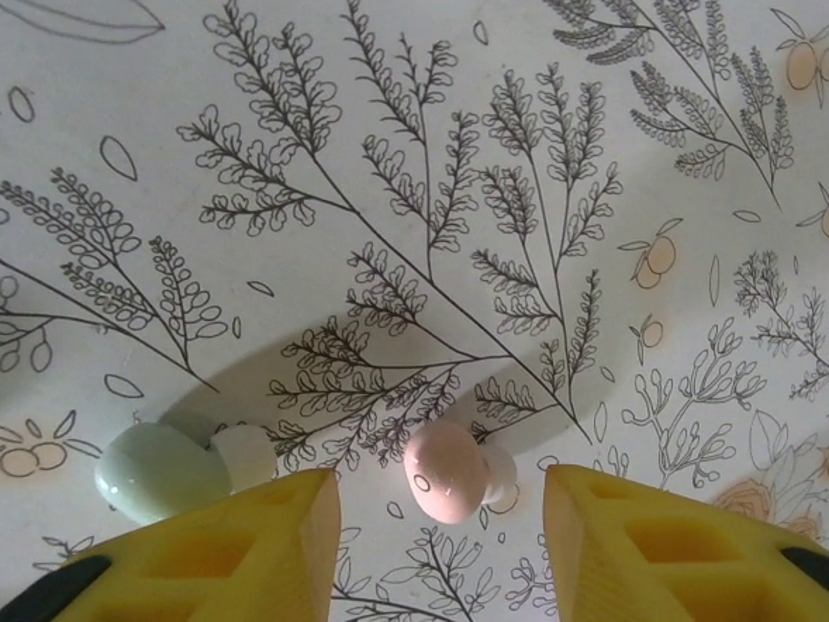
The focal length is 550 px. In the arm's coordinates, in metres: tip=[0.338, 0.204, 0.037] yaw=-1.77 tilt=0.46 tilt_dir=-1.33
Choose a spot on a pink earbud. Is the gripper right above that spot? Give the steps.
Pink earbud: pixel (458, 474)
Where the gripper would land: (394, 431)
Gap right in the image ≈ 0.010 m
Gap up in the image ≈ -0.007 m
Image right, in the arm's axes = (cos(yaw), sin(yaw)) = (cos(-1.77), sin(-1.77)) = (-0.198, -0.980)
Image up, in the arm's axes = (-sin(yaw), cos(yaw)) = (0.980, -0.198)
Move = gap right × image right + gap up × image up = 0.010 × (-0.198, -0.980) + (-0.007) × (0.980, -0.198) = (-0.009, -0.008) m
New position = tip + move = (0.338, 0.204) + (-0.009, -0.008) = (0.329, 0.196) m
Distance to move = √((-0.009)² + (-0.008)²) = 0.012 m
Lined up (within 0.02 m)? 0.012 < 0.02, so yes
